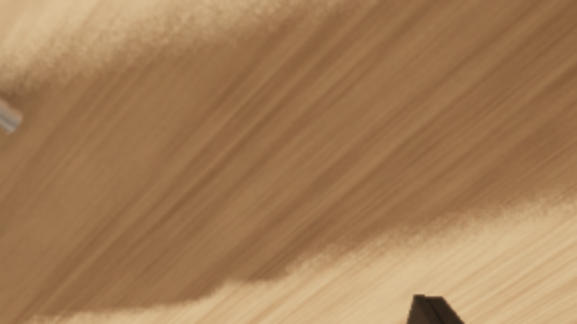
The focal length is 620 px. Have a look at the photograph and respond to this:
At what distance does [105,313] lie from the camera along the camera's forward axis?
13.2cm

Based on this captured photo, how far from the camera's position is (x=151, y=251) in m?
0.124

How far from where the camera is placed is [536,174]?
0.456ft

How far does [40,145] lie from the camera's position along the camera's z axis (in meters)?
0.101

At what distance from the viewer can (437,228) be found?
0.142 meters

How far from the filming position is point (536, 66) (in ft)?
0.397

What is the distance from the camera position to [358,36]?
107mm
